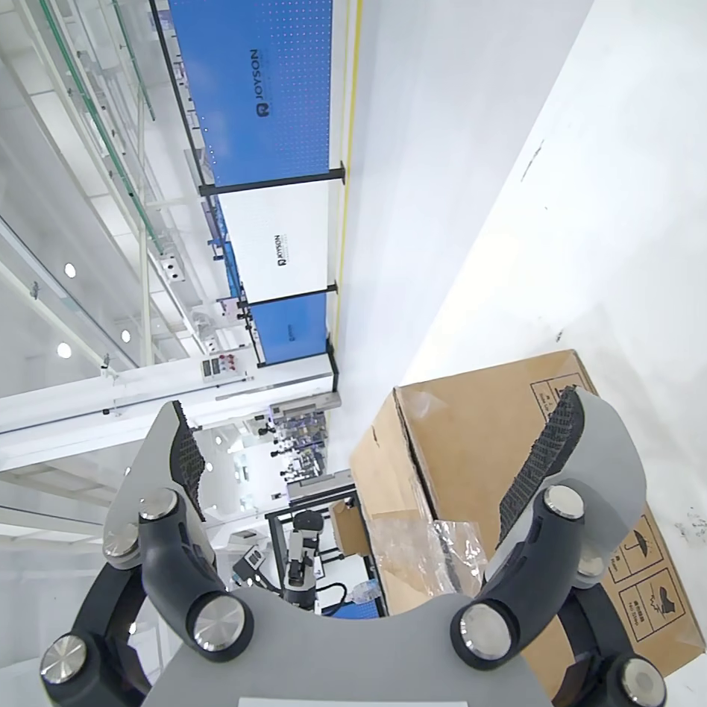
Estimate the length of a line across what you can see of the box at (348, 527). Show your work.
Actual size: about 21.8 cm
Edge pixels: (342, 501), (354, 553)
Apparent size = sqrt((354 - 342)^2 + (553 - 501)^2) = 53 px
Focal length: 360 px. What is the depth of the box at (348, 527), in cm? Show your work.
Distance from the camera = focal length * actual size / apparent size = 360 * 21.8 / 53 = 148.1 cm
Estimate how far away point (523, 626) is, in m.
0.059
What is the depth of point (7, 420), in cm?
327.1
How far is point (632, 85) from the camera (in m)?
0.189
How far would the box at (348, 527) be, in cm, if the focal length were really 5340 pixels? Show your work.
Distance from the camera = focal length * actual size / apparent size = 5340 * 21.8 / 53 = 2196.5 cm
